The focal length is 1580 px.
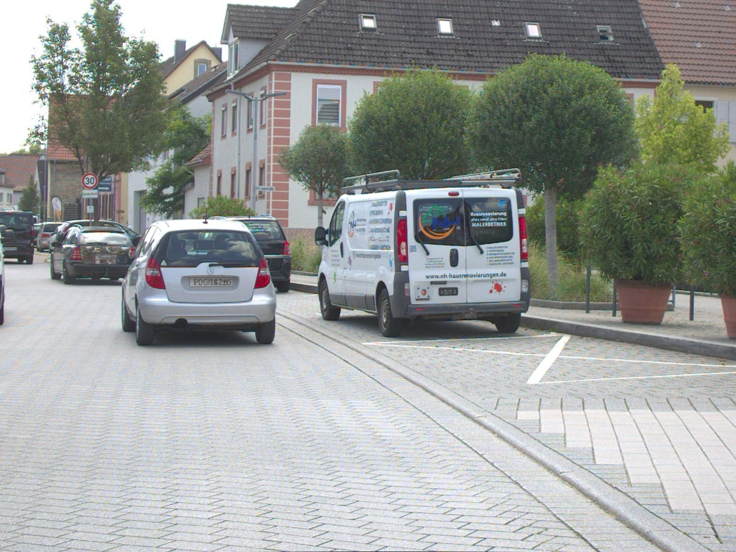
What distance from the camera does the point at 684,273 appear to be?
20.8 m

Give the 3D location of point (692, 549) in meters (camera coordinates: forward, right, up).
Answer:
(7.69, 1.59, -1.33)

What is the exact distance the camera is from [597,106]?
2654cm

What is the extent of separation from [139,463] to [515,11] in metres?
51.2

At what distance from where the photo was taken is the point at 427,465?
10.6 m

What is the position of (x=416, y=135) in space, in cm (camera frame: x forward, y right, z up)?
(3332, 103, 297)

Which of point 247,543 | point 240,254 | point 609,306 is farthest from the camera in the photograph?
point 609,306

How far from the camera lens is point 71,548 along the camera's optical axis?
7.86 metres

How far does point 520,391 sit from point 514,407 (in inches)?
46.2

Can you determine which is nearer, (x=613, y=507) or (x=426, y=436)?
(x=613, y=507)

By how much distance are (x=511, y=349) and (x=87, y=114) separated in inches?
1560

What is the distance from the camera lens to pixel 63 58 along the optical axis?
189 ft

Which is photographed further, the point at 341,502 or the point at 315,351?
the point at 315,351

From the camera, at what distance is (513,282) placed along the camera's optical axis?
2048 centimetres

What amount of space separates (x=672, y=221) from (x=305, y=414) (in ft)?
28.7

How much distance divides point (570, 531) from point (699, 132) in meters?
38.6

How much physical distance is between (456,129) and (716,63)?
29.1m

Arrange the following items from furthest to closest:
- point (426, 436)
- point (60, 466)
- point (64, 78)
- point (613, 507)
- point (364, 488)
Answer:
point (64, 78) → point (426, 436) → point (60, 466) → point (364, 488) → point (613, 507)

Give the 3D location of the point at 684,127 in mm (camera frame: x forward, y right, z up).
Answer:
(45618, 9165, 4289)

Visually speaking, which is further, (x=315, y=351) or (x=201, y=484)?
(x=315, y=351)

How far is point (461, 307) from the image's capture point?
20.3 m

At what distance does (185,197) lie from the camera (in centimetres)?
7573

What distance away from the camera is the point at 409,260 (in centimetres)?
2016
